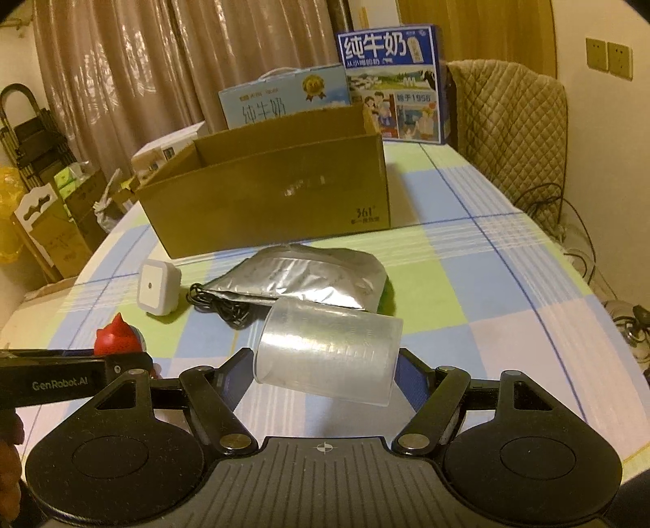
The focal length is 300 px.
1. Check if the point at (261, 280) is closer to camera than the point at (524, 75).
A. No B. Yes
B. Yes
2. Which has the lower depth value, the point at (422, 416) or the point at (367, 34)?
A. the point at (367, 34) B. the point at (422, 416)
B. the point at (422, 416)
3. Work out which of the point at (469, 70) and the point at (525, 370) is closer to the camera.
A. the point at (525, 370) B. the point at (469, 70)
A. the point at (525, 370)
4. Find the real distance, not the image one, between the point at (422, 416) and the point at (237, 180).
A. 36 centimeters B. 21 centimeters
A. 36 centimeters
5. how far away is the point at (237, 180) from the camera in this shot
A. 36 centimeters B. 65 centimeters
A. 36 centimeters
